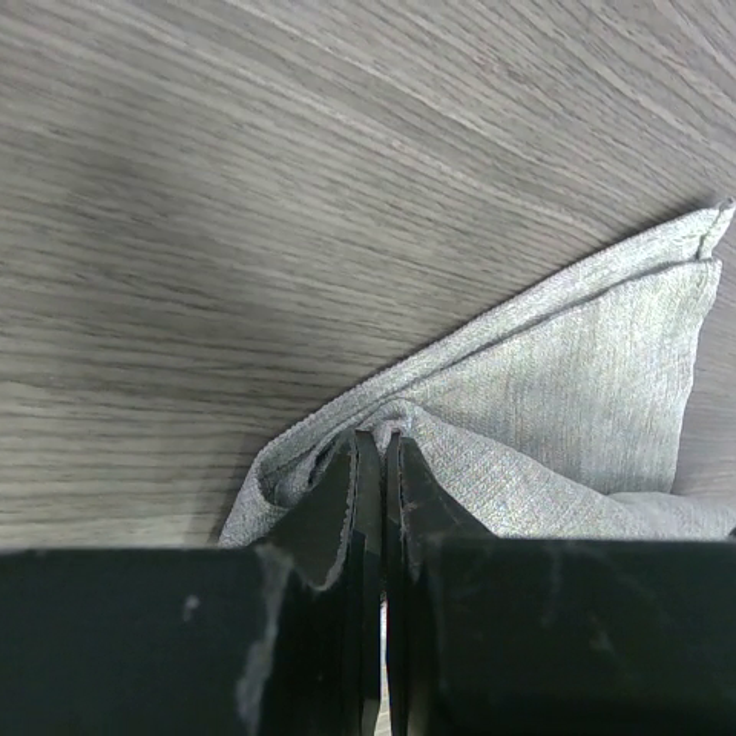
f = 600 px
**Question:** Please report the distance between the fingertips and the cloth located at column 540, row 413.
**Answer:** 6.8 cm

